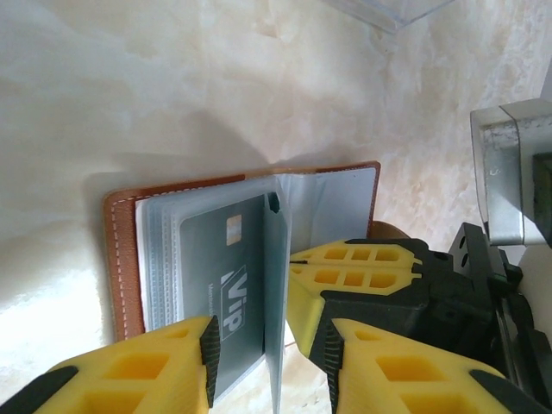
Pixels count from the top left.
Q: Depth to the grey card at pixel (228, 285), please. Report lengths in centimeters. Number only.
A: 14.2
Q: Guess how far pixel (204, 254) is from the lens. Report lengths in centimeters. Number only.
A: 12.8
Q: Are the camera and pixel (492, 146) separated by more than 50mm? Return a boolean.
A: true
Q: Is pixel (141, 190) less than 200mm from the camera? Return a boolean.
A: true
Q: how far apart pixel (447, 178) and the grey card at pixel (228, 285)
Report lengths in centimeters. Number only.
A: 27.8
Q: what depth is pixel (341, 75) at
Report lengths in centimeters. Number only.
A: 17.8
